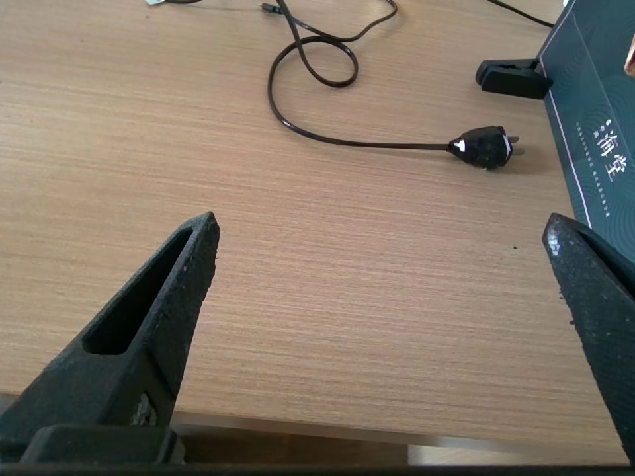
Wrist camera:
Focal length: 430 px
For a two-finger grasp, how wide is the plug at [483, 147]? Roughly is fine. Reply in plain English. The true width of the plug at [483, 147] is 0.04 metres.
Need depth of the plug at [483, 147] from the camera. Roughly is fine. Reply in plain English. The camera sees the plug at [483, 147] at a depth of 0.35 metres.
